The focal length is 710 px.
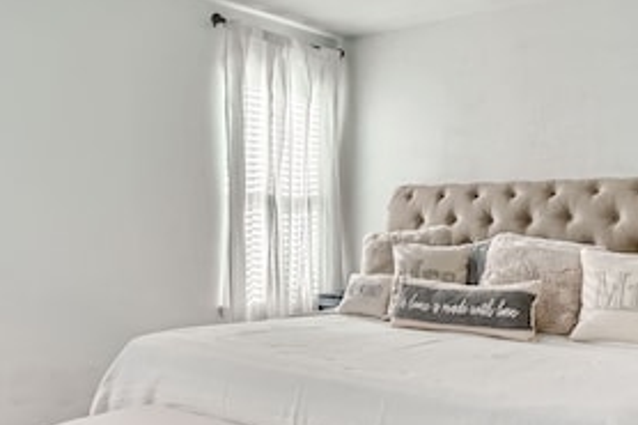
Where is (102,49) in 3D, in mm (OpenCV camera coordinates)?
(-1124, -838, 3722)

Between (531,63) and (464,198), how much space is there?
34.7 inches

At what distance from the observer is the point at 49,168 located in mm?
3476

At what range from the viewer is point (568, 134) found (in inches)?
163

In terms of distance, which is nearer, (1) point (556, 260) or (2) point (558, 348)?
(2) point (558, 348)

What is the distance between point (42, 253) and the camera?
3.44 metres

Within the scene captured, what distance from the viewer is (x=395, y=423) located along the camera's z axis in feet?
6.76

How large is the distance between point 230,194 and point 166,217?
45cm

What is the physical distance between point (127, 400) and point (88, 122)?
155 cm

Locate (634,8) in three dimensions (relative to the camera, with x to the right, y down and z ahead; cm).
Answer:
(169, -109, 391)

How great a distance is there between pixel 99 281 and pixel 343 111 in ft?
7.29

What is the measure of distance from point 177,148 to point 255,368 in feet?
6.44

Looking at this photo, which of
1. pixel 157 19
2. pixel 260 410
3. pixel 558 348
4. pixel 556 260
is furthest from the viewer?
pixel 157 19

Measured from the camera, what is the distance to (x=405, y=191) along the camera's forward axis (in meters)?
4.66

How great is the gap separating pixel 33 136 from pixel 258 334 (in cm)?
148

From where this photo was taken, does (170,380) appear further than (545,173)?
No

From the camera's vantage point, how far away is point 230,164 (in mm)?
4299

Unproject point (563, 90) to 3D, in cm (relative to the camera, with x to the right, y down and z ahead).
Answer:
(140, -69, 415)

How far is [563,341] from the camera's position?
3027 millimetres

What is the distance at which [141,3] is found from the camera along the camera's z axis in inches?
154

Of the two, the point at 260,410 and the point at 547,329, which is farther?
the point at 547,329

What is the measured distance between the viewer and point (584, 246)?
3467 millimetres

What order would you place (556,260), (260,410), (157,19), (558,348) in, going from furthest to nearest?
(157,19), (556,260), (558,348), (260,410)
